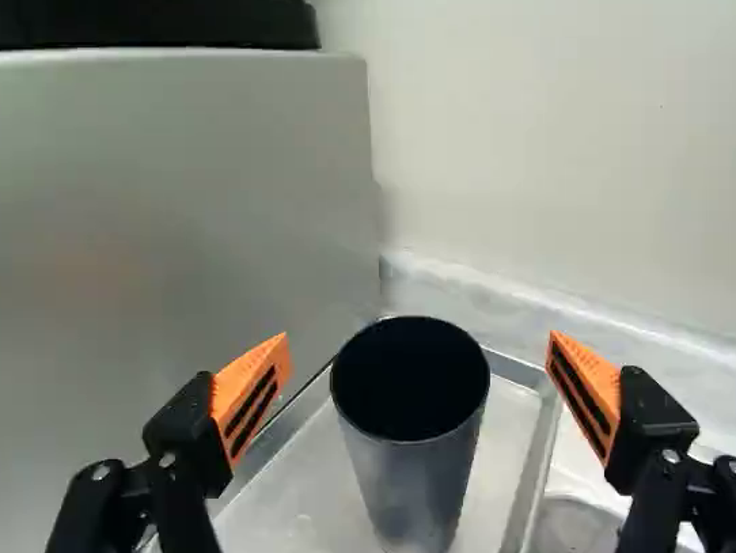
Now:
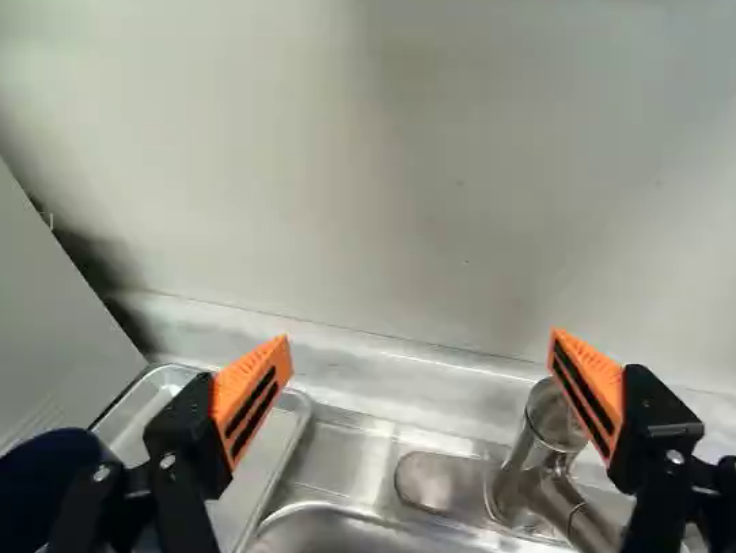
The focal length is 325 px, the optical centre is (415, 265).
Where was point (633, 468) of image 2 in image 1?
on the gripper
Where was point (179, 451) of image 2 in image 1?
on the gripper
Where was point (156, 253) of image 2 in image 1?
[421, 203]
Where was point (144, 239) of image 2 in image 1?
[415, 187]
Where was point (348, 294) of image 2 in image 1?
[642, 262]
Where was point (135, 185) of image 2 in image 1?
[439, 127]
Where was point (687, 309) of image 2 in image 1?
out of view
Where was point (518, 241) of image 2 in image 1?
out of view
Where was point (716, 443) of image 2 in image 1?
out of view
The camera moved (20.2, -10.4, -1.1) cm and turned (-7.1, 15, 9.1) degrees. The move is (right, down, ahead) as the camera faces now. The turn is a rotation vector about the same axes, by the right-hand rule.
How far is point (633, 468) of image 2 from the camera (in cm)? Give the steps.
In image 1: it moves with the camera, so can't triangulate
Estimated depth ≈ 10.7 cm
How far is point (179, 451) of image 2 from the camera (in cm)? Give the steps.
In image 1: it moves with the camera, so can't triangulate
Estimated depth ≈ 10.3 cm
